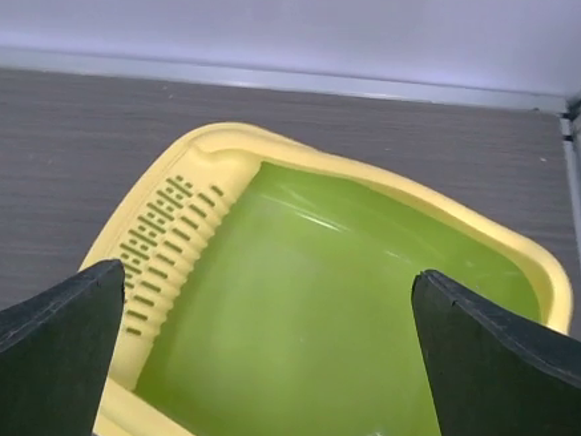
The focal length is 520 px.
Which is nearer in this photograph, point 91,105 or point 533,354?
point 533,354

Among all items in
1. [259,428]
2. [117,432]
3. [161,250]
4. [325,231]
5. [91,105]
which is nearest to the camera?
[117,432]

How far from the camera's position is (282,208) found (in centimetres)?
51.8

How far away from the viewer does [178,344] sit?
471mm

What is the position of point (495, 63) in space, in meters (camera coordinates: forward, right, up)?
(0.575, 0.225, 0.170)

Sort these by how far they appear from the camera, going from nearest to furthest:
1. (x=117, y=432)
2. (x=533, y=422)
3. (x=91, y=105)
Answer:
1. (x=533, y=422)
2. (x=117, y=432)
3. (x=91, y=105)

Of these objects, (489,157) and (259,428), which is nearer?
(259,428)

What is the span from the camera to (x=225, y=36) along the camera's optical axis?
1.856 feet

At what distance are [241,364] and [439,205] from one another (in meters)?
0.224

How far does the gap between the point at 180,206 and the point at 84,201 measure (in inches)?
5.89

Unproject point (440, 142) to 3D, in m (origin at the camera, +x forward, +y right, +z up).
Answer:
(0.574, 0.164, 0.082)

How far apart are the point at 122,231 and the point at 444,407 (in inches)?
13.23

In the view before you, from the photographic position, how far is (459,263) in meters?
0.479

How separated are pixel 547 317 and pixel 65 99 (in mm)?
508

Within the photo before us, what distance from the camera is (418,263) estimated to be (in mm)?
509

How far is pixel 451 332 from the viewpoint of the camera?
0.390 ft

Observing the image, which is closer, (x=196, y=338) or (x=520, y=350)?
(x=520, y=350)

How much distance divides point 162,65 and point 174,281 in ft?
0.948

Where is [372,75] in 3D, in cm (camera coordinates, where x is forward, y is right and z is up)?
(60.5, 9.5, 16.6)

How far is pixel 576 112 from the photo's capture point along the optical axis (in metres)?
0.608

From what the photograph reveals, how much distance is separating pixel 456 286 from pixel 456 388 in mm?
24

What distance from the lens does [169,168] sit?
1.425ft

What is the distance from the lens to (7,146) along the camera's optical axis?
53.7 centimetres
